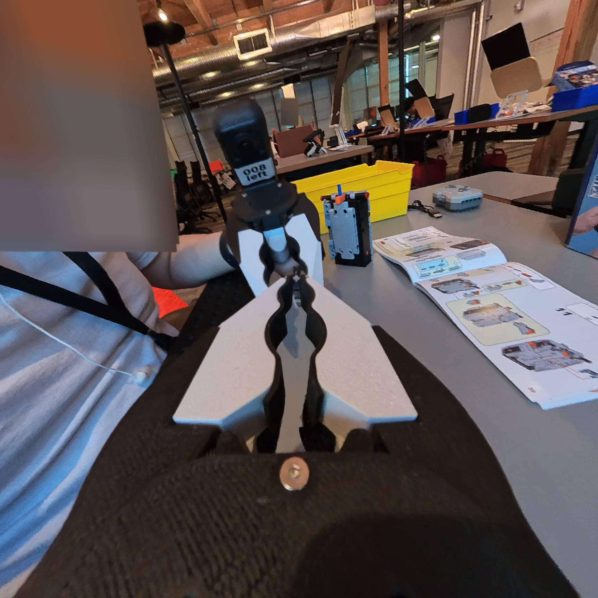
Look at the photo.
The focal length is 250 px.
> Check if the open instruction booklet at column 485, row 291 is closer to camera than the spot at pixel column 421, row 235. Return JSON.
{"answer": true}
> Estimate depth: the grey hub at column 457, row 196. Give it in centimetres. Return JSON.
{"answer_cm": 50.5}
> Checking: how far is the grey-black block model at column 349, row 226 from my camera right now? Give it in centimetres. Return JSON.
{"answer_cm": 37.3}
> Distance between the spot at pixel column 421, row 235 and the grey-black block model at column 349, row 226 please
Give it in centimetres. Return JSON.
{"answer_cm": 17.0}
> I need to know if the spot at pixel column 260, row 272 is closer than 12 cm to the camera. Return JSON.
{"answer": false}
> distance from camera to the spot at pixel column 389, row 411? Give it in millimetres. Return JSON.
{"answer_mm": 66}
